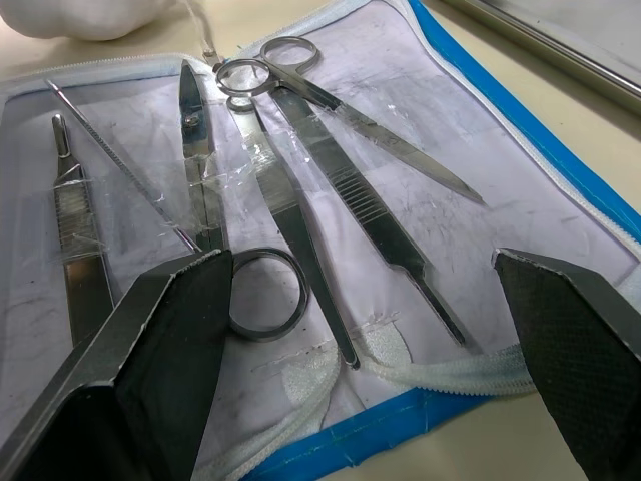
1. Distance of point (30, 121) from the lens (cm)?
About 14.8 centimeters.
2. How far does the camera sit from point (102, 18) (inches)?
6.8 inches.
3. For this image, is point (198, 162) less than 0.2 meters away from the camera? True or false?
true
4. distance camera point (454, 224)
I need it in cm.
10.9 centimeters or so.
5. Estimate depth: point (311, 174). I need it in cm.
Roughly 12.5 centimeters from the viewpoint.
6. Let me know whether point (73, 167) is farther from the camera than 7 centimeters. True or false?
true
